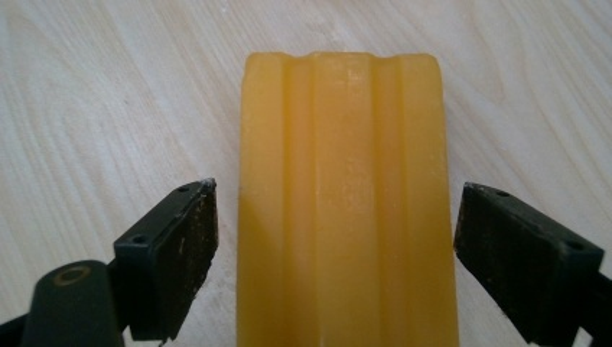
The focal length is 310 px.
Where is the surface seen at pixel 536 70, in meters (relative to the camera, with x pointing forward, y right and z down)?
(0.145, 0.108, -0.048)

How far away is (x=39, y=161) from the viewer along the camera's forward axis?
5.23 inches

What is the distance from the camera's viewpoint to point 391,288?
0.101 m

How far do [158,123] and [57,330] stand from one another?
4.06 inches

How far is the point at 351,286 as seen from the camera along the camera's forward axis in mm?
100

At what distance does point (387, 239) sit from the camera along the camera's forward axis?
103 mm

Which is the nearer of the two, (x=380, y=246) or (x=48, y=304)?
(x=48, y=304)

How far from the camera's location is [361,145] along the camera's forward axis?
0.348 feet

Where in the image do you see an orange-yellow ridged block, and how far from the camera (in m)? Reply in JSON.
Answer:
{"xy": [347, 210], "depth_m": 0.103}

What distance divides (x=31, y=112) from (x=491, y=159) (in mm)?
203

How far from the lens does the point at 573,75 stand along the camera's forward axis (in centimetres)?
14.5

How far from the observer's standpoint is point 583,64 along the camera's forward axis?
0.146 meters

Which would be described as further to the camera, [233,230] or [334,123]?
[233,230]

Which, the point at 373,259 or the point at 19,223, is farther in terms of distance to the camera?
the point at 19,223

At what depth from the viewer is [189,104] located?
0.452 ft

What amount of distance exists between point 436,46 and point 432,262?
0.099 meters

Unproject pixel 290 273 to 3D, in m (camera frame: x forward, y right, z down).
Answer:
(0.101, -0.005, 0.032)
